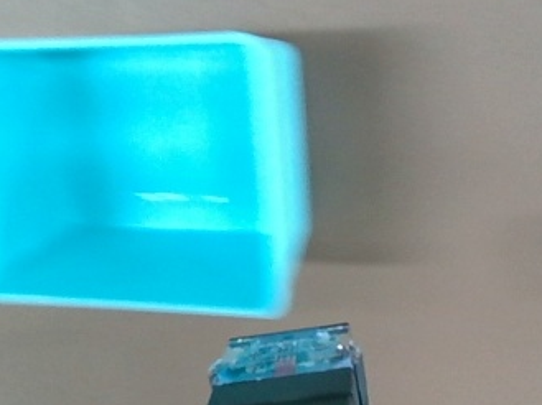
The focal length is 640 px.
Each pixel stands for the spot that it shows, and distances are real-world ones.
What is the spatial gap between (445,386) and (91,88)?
0.23 metres

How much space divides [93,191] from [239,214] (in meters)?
0.08

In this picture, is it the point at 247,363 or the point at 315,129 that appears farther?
the point at 315,129

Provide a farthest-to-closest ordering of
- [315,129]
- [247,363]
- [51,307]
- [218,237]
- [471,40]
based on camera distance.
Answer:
[51,307]
[218,237]
[315,129]
[471,40]
[247,363]

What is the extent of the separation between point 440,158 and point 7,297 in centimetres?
20.0

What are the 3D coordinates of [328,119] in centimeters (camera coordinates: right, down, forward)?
(2.7, -3.8, 29.2)

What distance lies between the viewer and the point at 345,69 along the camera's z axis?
283mm

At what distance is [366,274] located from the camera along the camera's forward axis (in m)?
0.31

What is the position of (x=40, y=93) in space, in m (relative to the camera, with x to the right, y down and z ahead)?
(-0.105, -0.050, 0.306)

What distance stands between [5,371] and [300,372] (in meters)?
0.30

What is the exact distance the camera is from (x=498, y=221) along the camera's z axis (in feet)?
0.94

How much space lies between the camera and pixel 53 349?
14.96 inches

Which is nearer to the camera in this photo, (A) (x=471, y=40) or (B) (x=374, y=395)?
(A) (x=471, y=40)

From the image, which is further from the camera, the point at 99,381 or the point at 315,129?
the point at 99,381

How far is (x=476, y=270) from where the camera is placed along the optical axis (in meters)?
0.30

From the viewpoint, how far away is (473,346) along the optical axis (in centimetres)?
30.9

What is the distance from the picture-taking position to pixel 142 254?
1.022 feet

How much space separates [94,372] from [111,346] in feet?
0.08

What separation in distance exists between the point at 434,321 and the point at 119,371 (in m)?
0.18

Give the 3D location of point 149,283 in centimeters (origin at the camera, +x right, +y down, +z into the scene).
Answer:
(-5.4, 3.7, 28.9)

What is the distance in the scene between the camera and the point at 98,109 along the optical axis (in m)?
0.32

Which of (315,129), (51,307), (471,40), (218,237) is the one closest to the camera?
(471,40)

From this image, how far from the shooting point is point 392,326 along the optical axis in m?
0.32
